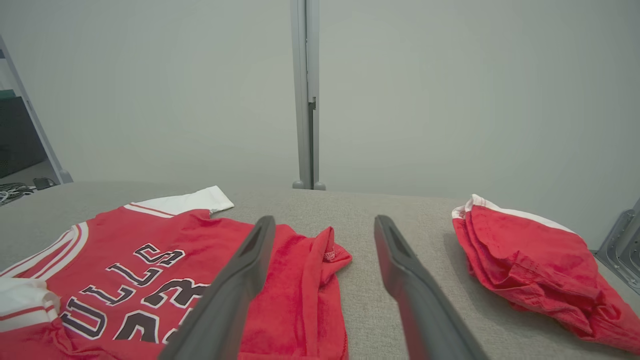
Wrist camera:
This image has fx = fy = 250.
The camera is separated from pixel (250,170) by 0.84 m.
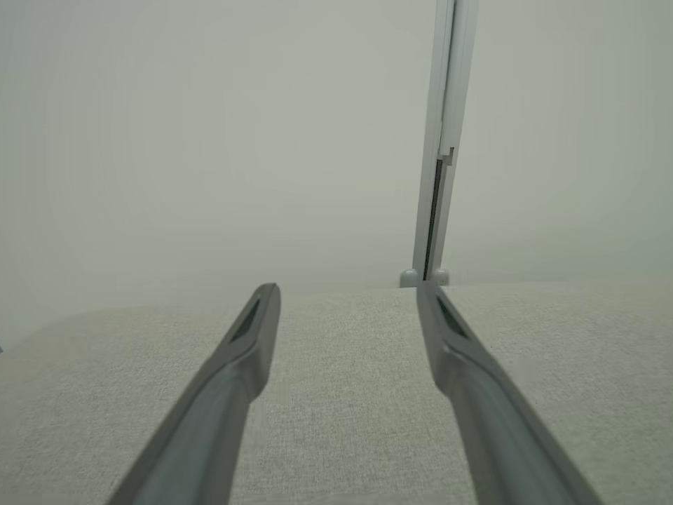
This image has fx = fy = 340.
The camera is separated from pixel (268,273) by 0.76 m.
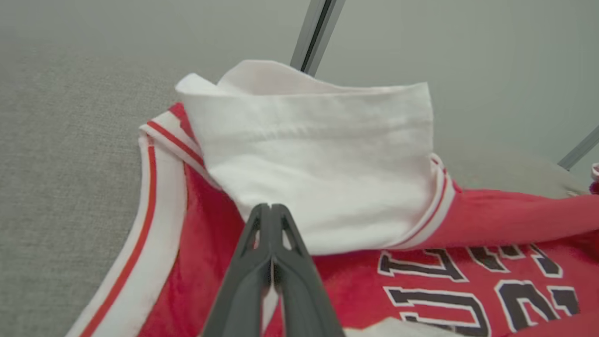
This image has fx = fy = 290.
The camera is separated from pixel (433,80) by 0.77 m.
